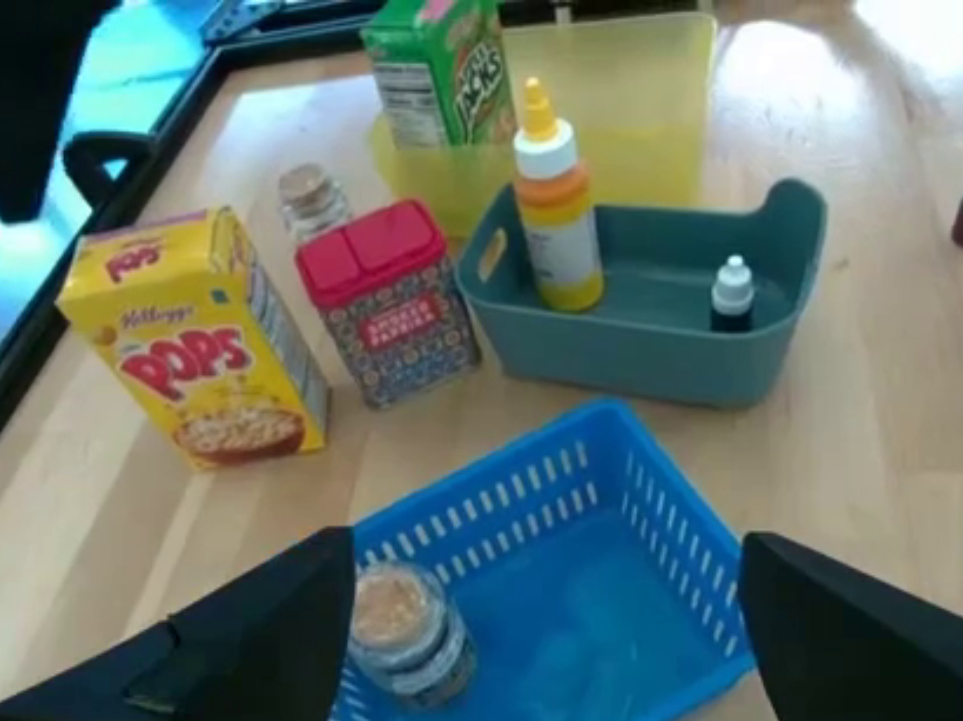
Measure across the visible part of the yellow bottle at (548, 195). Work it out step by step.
True size ≈ 3.5 cm
Edge pixels: (517, 201), (591, 189)
Size in the image = sqrt((591 - 517)^2 + (201 - 189)^2) = 75 px
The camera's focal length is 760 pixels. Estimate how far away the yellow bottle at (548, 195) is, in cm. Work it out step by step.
Distance = focal length * true size / size in the image = 760 * 3.5 / 75 = 35.5 cm
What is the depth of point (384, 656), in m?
0.253
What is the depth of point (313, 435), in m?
0.378
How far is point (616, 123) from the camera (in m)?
0.474
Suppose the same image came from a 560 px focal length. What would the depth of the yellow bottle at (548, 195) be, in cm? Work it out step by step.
Distance = focal length * true size / size in the image = 560 * 3.5 / 75 = 26.1 cm
